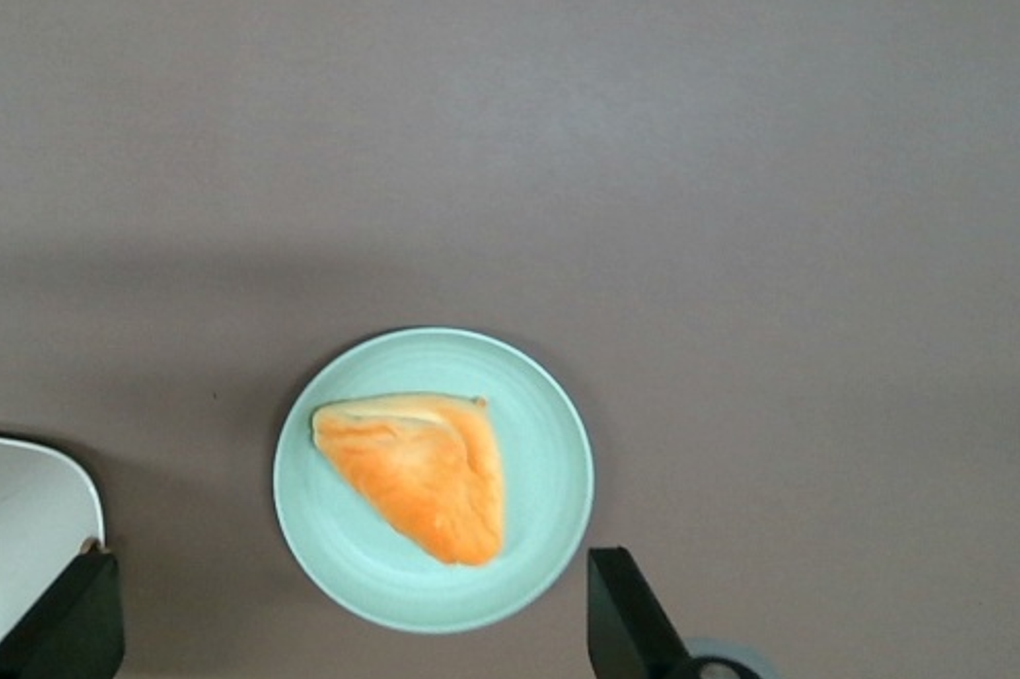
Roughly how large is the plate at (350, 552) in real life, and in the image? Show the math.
Physical span: about 20.2 cm
Edge pixels: (274, 480), (593, 480)
Span in pixels = 593 - 274 = 319 px
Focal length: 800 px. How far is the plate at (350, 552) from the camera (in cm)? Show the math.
Distance from the camera = focal length * physical span / span in pixels = 800 * 20.2 / 319 = 50.7 cm
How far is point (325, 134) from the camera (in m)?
0.49
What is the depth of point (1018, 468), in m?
0.53
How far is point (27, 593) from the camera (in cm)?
41.1
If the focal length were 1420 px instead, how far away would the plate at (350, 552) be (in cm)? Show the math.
Distance from the camera = focal length * physical span / span in pixels = 1420 * 20.2 / 319 = 89.9 cm
